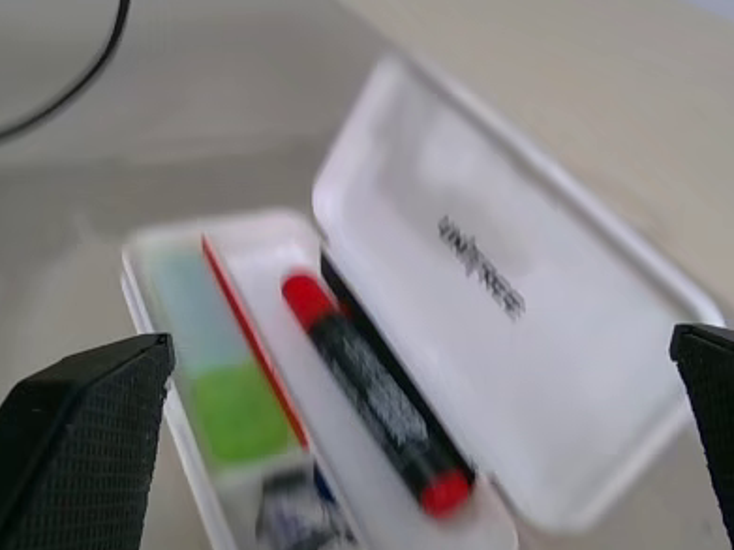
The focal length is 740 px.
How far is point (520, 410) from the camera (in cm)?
23.7
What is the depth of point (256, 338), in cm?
27.8
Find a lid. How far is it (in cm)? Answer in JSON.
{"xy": [530, 312], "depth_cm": 24.1}
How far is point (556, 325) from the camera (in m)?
0.23
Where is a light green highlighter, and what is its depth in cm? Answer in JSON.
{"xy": [229, 398], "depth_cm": 25.7}
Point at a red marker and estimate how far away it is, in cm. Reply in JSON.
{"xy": [428, 464], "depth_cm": 23.7}
